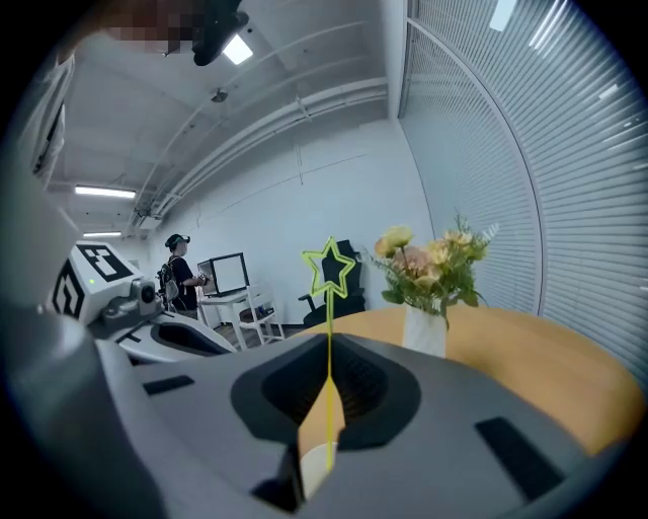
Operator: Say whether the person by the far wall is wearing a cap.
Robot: Yes, that person is wearing a dark cap.
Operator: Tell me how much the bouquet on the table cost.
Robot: I can't tell what the flowers cost from the photo.
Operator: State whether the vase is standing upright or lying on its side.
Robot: The vase is standing upright.
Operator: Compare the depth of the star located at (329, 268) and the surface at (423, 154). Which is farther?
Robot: The star located at (329, 268)
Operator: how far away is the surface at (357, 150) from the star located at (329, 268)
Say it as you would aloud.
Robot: One hundred fifty-four centimetres
